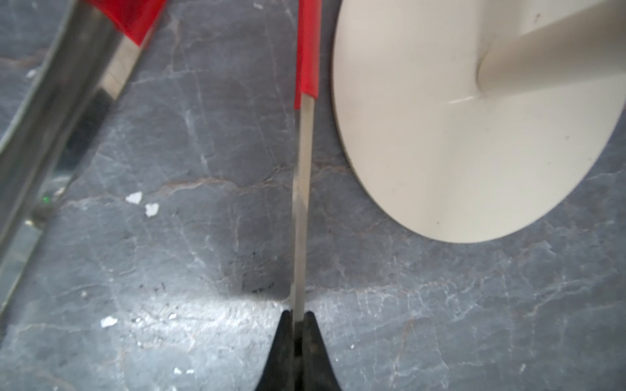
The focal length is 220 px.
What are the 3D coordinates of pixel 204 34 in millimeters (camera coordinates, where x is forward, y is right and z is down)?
(78, -35, -54)

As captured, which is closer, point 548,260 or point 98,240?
point 98,240

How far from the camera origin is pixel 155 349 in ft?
0.326

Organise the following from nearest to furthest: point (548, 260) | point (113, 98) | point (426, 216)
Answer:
point (113, 98)
point (426, 216)
point (548, 260)

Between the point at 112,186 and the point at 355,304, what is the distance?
0.379ft

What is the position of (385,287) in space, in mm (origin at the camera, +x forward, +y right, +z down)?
(109, 42, 43)

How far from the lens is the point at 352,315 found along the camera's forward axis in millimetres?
110

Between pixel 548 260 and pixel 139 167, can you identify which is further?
pixel 548 260

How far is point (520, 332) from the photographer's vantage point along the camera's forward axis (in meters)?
0.128

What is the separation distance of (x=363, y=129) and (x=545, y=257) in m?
0.126

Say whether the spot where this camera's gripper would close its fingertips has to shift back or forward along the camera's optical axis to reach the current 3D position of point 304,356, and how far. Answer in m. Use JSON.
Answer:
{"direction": "back", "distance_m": 0.033}

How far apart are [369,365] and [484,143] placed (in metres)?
0.117

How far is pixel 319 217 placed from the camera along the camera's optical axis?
9.7 centimetres

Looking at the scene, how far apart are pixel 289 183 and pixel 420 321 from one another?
0.325 feet

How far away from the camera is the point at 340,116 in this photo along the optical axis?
0.286 feet

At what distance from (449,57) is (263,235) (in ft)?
0.333

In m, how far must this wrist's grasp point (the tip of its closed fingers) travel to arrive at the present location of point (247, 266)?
0.033

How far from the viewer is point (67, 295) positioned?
0.295 feet

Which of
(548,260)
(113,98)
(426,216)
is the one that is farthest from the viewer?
(548,260)

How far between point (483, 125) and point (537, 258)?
0.270 ft

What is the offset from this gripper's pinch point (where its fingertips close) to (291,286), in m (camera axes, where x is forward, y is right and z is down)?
(0.006, -0.005, -0.011)

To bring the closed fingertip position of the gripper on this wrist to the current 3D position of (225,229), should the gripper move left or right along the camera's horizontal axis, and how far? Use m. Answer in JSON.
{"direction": "left", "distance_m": 0.033}

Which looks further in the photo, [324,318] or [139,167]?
[324,318]

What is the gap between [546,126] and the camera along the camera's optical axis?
0.321ft

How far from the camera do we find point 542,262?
4.71 inches

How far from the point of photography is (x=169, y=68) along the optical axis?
7.9cm

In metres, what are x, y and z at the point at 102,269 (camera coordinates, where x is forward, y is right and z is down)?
(0.090, -0.082, 0.028)
